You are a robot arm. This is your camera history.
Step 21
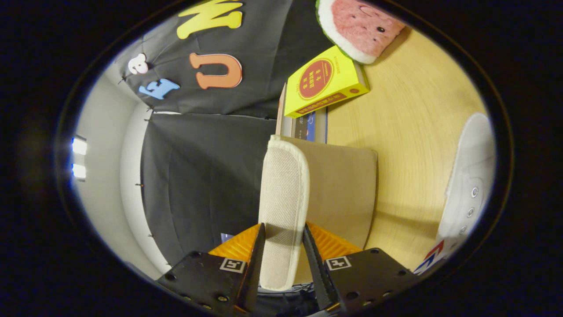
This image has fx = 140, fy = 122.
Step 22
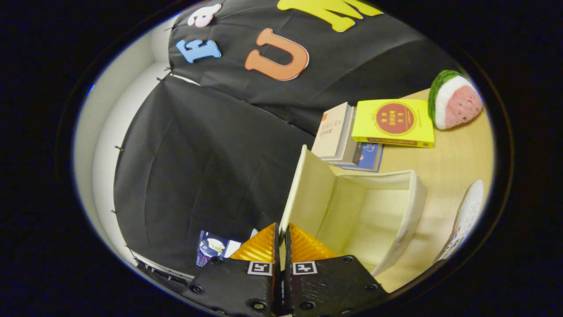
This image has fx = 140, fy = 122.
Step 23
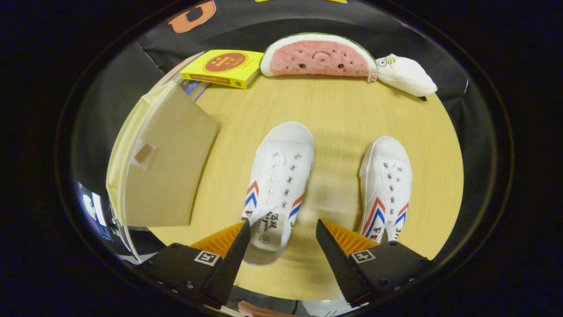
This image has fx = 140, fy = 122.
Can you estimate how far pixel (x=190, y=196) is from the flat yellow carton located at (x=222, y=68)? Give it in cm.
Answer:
Around 38.6 cm.
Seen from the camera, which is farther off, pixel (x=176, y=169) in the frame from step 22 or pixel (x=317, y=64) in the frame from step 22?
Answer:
pixel (x=176, y=169) in the frame from step 22
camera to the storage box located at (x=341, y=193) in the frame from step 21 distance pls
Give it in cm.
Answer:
Maybe 16.6 cm.
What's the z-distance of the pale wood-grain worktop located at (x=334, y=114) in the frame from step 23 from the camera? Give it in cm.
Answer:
Maybe 25.6 cm.
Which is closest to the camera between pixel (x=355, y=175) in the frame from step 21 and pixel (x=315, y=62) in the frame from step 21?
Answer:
Pretty sure it's pixel (x=355, y=175) in the frame from step 21.
